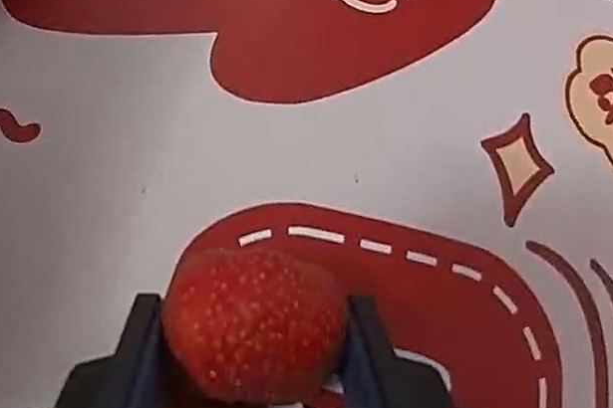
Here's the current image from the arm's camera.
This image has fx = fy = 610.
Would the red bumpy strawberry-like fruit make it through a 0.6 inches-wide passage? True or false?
false
